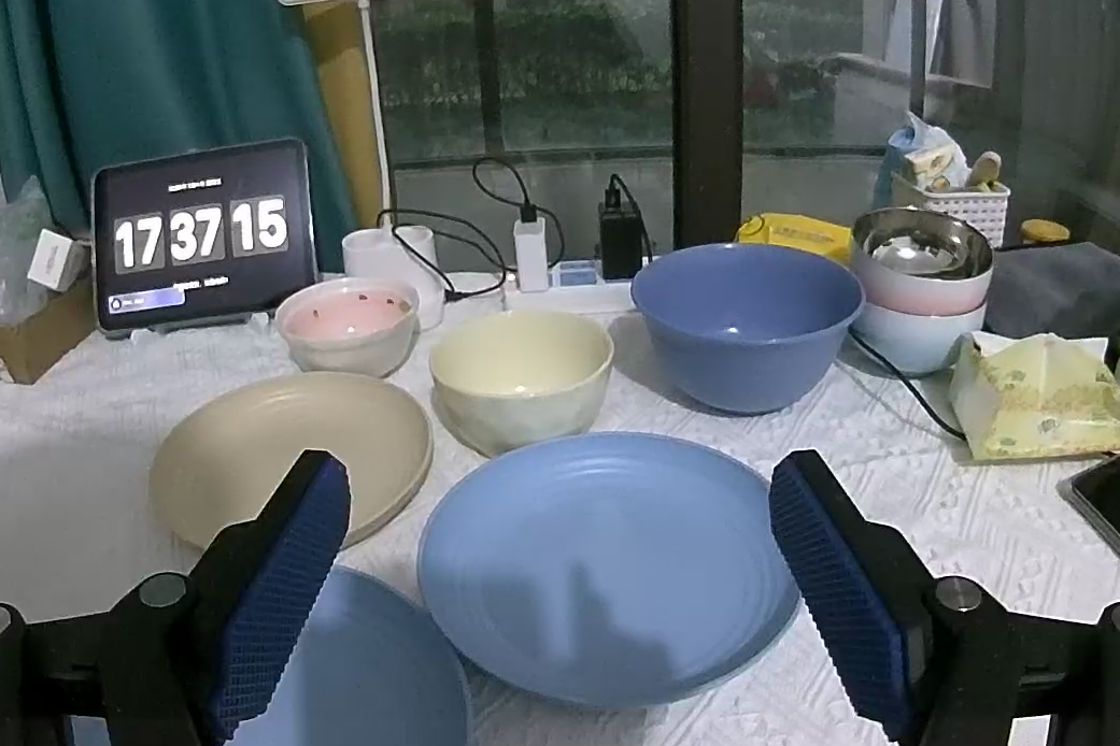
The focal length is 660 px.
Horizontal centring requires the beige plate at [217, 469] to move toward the right.
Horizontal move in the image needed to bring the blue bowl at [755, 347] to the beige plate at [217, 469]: left.
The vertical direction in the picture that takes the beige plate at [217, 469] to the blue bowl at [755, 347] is up.
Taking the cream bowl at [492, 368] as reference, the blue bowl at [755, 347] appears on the right side in the photo.
